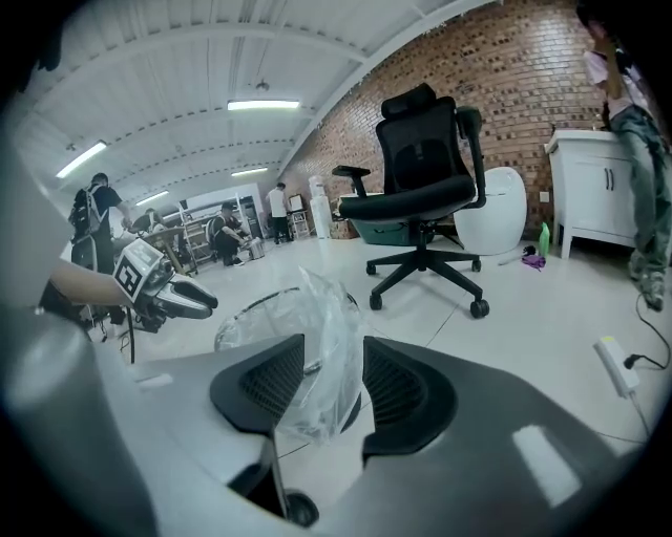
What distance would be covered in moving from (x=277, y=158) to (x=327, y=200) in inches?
133.12

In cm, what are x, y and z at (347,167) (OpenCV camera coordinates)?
(5.9, -46.2, 68.9)

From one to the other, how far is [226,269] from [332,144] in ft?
9.818

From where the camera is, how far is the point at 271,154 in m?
4.309

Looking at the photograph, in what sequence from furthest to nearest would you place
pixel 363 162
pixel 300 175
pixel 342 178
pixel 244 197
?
pixel 244 197 → pixel 300 175 → pixel 342 178 → pixel 363 162

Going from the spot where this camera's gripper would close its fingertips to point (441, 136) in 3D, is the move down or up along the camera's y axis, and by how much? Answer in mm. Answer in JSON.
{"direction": "up", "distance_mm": 705}

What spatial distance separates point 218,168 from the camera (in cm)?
400.6

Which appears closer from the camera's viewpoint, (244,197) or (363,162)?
(363,162)

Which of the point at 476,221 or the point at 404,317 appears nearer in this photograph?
the point at 404,317

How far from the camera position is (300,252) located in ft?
7.703

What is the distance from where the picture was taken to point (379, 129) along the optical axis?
845mm

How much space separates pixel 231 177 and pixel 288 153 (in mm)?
2236

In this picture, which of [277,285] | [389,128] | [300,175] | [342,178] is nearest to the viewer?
[389,128]

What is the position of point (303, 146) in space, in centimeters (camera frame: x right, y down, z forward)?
(-77.0, -296.1, 342.2)

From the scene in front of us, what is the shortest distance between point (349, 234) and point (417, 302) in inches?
77.08

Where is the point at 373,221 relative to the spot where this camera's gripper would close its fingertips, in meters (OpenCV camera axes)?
(0.149, -0.207, 0.458)

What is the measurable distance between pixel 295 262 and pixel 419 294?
54.70 inches

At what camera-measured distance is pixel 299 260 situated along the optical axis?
5.987 feet

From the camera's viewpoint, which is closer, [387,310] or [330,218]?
[387,310]

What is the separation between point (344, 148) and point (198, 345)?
312.7 centimetres

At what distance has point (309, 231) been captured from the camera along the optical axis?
180.83 inches

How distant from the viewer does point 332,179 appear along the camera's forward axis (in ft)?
9.798

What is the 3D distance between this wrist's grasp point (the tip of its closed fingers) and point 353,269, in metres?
1.084

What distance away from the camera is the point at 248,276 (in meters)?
1.649

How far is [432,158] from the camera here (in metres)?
0.662

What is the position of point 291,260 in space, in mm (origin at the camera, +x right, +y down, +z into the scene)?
(-536, -37, 1923)

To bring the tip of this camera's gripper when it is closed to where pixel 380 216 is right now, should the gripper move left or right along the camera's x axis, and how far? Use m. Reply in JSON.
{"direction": "right", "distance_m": 0.162}
